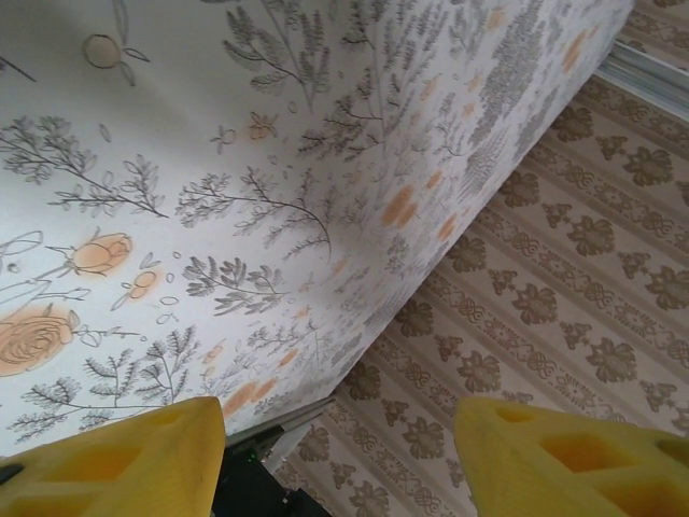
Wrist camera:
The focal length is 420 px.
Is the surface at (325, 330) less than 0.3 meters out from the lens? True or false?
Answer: False
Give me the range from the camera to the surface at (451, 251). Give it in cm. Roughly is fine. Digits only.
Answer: 72
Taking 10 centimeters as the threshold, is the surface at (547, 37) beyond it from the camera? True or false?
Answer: True
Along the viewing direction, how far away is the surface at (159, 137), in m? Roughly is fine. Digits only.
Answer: 0.13
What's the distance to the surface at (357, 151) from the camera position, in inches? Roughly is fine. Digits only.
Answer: 9
